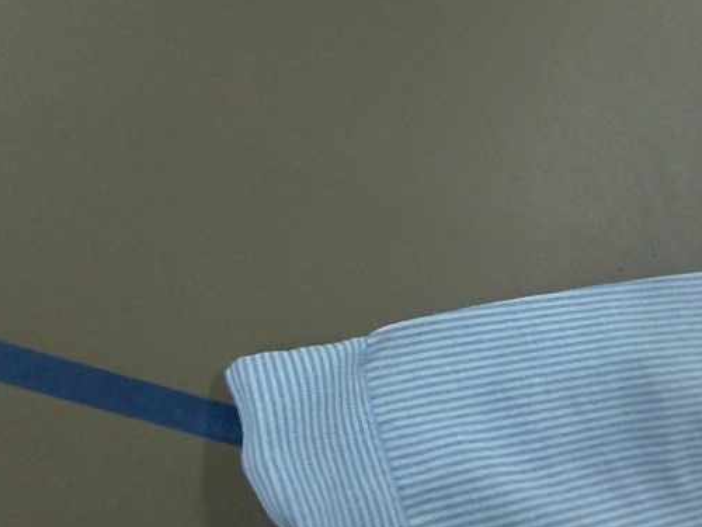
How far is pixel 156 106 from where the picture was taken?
200 millimetres

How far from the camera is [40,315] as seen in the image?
0.173 m

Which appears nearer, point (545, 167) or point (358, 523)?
point (358, 523)

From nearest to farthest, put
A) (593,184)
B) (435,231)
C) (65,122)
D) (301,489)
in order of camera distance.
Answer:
1. (301,489)
2. (65,122)
3. (435,231)
4. (593,184)

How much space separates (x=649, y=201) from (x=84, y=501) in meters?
0.205

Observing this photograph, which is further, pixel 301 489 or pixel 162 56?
pixel 162 56

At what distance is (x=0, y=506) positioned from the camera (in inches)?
6.20

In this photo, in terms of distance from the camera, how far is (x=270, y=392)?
0.570 feet

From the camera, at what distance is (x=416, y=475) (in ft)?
0.585

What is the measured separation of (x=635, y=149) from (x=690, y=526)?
0.418ft

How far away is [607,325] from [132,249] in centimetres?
14.9

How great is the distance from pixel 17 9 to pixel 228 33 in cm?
6.6

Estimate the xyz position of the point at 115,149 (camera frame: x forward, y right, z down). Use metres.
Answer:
(0.192, -0.070, -0.034)

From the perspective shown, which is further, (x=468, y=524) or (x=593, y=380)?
(x=593, y=380)

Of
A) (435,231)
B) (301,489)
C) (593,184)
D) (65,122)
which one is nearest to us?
(301,489)

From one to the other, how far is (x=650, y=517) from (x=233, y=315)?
13.5 cm

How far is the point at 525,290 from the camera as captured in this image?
21.4 centimetres

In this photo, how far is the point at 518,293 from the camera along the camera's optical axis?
0.698 ft

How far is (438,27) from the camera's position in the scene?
0.779ft

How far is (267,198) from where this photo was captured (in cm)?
20.0

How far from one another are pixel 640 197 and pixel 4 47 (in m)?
0.217

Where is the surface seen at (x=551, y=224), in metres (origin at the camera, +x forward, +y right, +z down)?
(0.224, 0.067, -0.013)

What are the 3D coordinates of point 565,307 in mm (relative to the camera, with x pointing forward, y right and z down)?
(212, 68, 14)
